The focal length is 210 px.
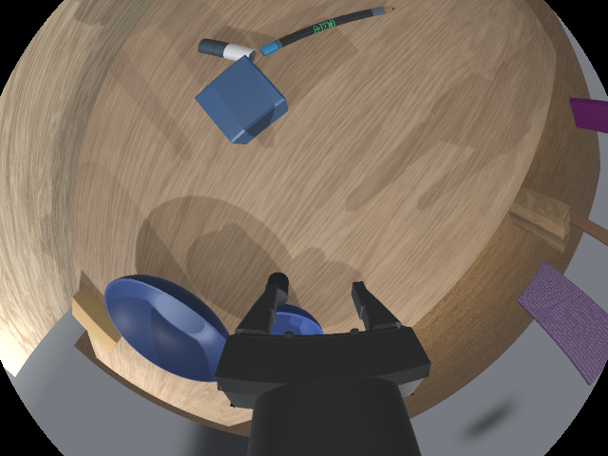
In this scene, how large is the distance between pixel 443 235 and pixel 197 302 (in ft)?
0.864

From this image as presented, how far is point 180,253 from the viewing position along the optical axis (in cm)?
18.8

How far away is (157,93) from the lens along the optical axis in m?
0.128

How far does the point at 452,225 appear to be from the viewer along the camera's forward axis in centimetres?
18.9

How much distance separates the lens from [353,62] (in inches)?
5.12

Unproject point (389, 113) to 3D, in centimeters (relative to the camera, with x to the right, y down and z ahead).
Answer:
(7.3, -9.8, 14.8)

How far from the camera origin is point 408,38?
11.7 centimetres

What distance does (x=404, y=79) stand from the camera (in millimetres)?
135

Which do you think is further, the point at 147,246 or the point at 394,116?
the point at 147,246

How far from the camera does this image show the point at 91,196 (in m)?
0.157

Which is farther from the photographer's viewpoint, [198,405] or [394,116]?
[198,405]

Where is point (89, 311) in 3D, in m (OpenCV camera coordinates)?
(-0.364, 0.141, 0.192)

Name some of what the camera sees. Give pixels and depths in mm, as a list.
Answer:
- pencil (321, 28): 111 mm
- bowl (167, 325): 225 mm
- battery (225, 49): 111 mm
- cap (282, 286): 181 mm
- box (95, 318): 195 mm
- cube (242, 102): 105 mm

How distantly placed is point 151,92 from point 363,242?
0.254 m

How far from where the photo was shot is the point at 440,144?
0.157 meters

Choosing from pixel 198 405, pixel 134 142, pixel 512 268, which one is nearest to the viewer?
pixel 134 142

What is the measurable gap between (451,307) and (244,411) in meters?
1.485

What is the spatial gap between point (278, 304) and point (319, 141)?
14.8 centimetres
